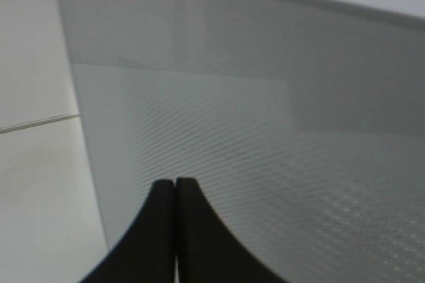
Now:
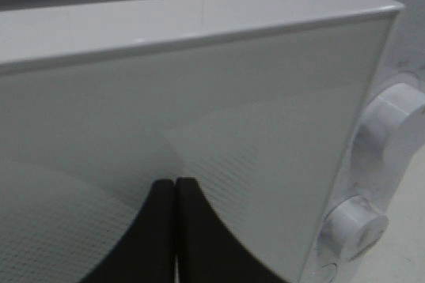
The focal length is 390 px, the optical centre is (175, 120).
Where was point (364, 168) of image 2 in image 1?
out of view
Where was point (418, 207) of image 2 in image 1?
out of view
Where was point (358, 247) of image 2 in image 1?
out of view
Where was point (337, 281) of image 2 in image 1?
out of view
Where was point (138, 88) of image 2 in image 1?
out of view
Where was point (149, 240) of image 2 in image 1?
on the gripper
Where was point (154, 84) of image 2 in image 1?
out of view
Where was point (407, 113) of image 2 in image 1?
out of view
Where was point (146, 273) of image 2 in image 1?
on the gripper
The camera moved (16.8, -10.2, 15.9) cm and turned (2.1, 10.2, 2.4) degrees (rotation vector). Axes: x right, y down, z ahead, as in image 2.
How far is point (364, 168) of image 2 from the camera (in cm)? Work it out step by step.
Match in image 1: out of view, so can't triangulate
Estimated depth ≈ 21.7 cm
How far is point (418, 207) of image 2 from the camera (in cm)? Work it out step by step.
Match in image 1: out of view, so can't triangulate
Estimated depth ≈ 40.3 cm
